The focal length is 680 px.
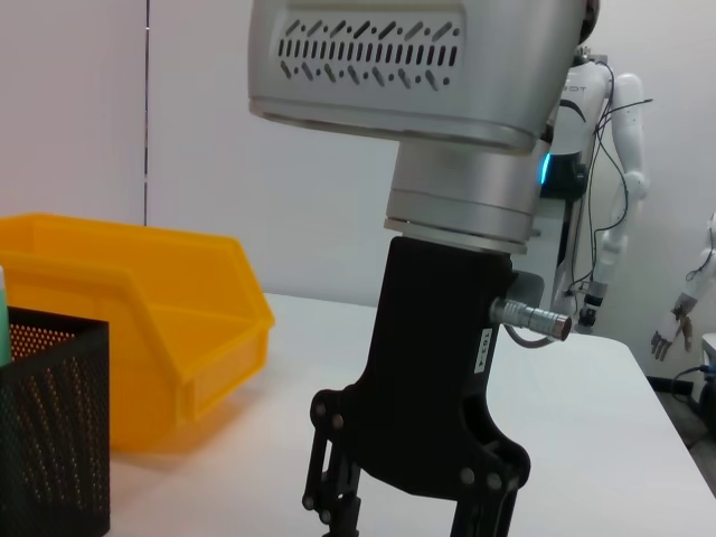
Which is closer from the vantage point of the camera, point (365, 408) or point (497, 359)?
point (365, 408)

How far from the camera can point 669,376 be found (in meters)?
2.605

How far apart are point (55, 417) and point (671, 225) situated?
100.67 inches

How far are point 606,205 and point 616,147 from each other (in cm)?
24.2

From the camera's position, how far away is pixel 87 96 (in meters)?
0.738

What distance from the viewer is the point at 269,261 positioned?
33.78 inches

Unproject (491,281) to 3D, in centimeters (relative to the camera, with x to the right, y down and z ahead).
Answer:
(4.3, 0.3, 20.8)

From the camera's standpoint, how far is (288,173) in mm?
830

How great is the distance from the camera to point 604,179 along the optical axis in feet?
7.748

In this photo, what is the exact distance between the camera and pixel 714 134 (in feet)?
7.900

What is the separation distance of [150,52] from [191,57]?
0.053 meters

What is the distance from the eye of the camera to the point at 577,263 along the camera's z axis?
7.972 feet

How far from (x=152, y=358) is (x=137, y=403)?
3.4cm

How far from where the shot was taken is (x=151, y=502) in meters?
0.377

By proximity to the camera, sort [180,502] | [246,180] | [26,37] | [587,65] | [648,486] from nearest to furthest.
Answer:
1. [180,502]
2. [648,486]
3. [26,37]
4. [246,180]
5. [587,65]

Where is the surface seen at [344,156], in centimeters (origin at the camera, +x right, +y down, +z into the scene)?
(-0.8, -13.7, 81.2)

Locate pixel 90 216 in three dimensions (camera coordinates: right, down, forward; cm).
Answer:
(-29.1, -6.1, 76.8)

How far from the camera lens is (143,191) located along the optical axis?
2.844 ft

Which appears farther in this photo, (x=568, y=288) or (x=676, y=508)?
(x=568, y=288)

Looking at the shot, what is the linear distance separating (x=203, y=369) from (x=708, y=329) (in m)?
2.535

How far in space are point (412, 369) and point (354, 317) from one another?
0.557m

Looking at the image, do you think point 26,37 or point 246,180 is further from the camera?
point 246,180

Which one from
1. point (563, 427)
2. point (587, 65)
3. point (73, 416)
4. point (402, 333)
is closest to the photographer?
point (402, 333)
